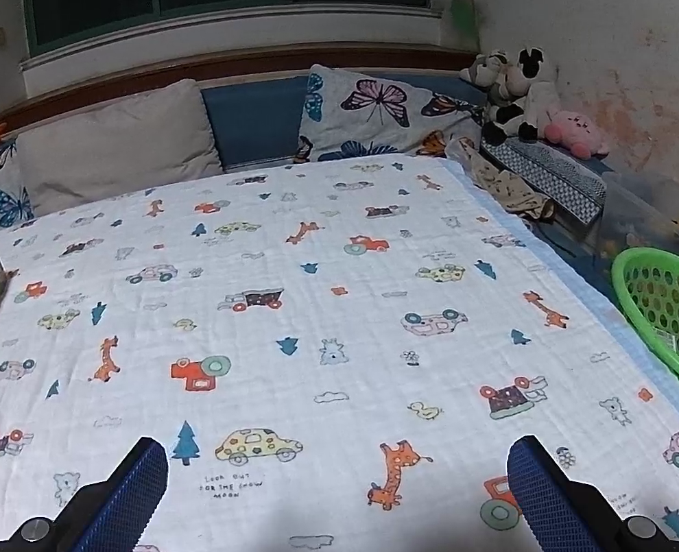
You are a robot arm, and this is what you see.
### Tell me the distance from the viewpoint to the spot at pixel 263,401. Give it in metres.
0.27m

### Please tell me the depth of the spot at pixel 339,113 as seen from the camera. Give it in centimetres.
120cm

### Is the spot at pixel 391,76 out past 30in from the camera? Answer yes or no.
yes

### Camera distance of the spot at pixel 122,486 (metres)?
0.08m

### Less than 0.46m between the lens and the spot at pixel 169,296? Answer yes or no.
yes

